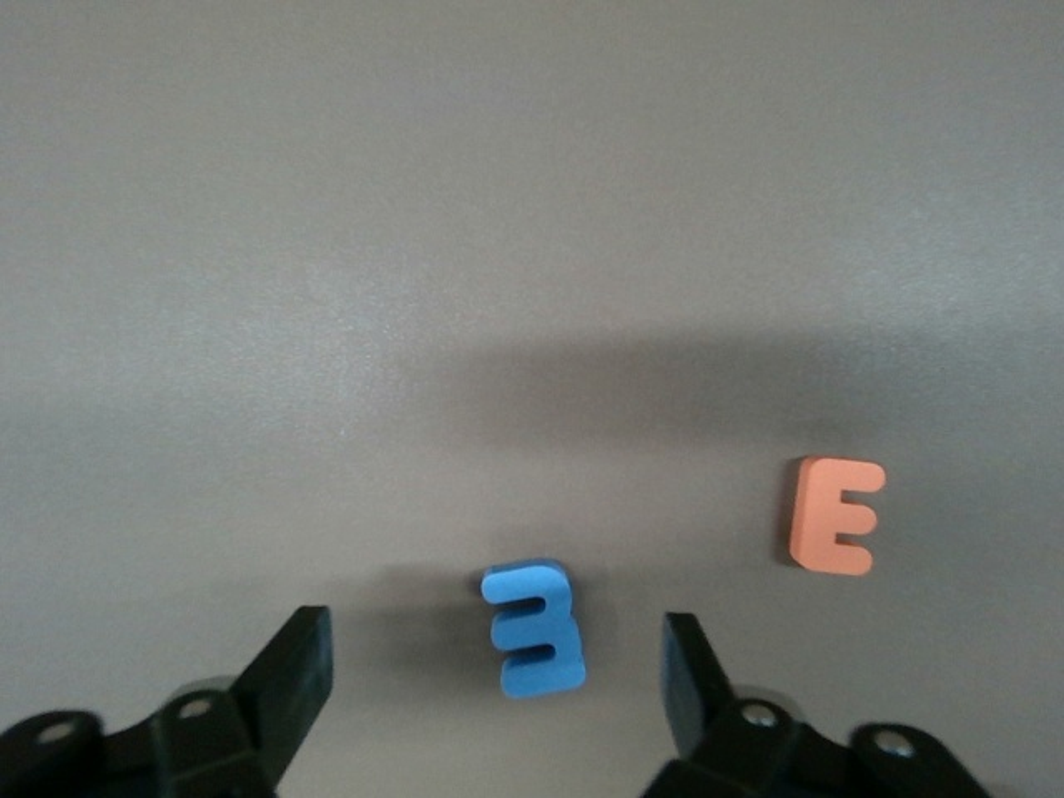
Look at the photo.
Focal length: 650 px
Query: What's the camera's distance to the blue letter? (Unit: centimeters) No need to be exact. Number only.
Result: 18
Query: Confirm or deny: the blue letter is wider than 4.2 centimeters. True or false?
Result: false
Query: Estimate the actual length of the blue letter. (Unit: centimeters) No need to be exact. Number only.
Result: 4
